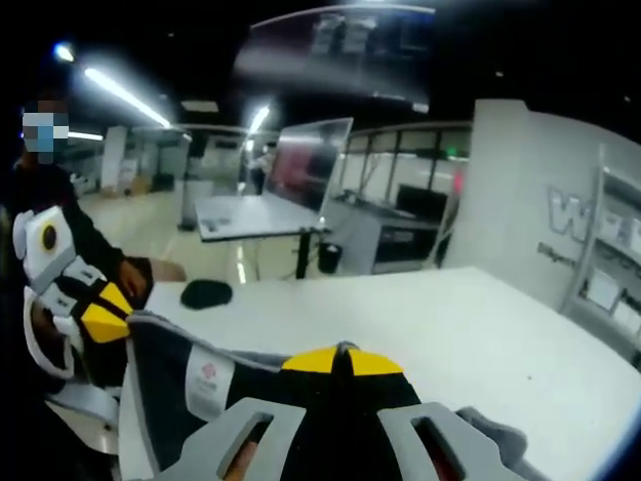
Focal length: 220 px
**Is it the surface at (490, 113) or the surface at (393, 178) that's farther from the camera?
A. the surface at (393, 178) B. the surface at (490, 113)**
A.

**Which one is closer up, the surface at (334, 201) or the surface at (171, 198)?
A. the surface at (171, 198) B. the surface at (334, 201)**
B.

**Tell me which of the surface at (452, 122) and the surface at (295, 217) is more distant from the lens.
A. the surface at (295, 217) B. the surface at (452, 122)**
B.

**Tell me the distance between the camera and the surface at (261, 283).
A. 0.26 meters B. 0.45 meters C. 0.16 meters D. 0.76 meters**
B.

